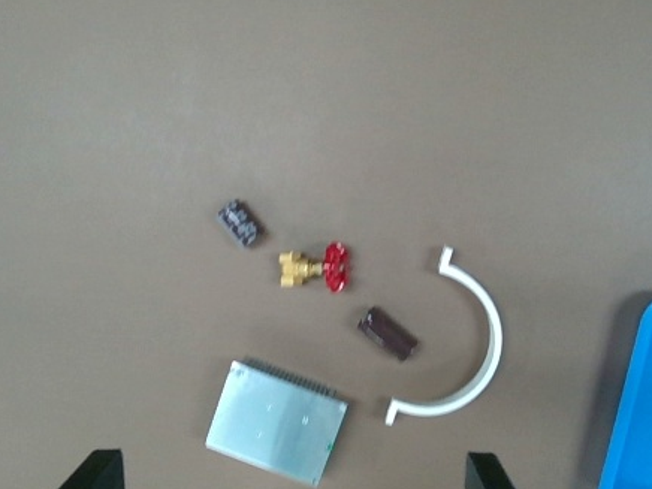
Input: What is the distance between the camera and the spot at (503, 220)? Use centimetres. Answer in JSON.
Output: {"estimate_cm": 61}
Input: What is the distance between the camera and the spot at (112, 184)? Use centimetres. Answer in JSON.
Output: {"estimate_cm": 65}
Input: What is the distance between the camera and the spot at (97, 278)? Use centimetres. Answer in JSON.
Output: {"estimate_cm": 65}
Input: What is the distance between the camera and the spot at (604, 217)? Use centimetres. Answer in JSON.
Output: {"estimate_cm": 60}
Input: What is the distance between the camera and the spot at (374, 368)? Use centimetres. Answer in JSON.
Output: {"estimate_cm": 64}
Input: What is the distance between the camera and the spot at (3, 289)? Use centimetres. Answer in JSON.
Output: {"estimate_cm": 66}
